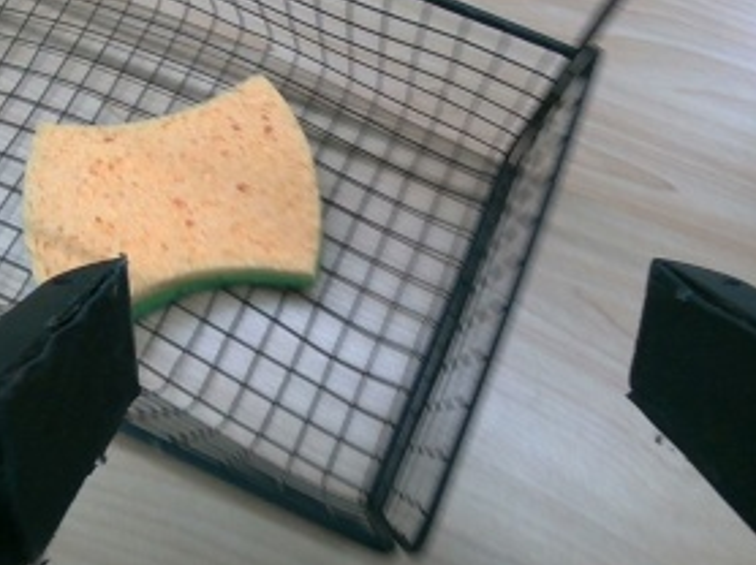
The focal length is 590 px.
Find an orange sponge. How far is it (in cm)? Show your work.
Position in the image: (172, 202)
Opposite edges: (26, 227), (317, 174)
Apparent size = √((317 − 26)² + (227 − 174)²) = 296 px
Physical size ≈ 10.0 cm
Depth = focal length × physical size / apparent size = 590 × 10.0 / 296 = 19.9 cm
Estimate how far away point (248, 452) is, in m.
0.20
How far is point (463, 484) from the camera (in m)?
0.20
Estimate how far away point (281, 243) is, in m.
0.20
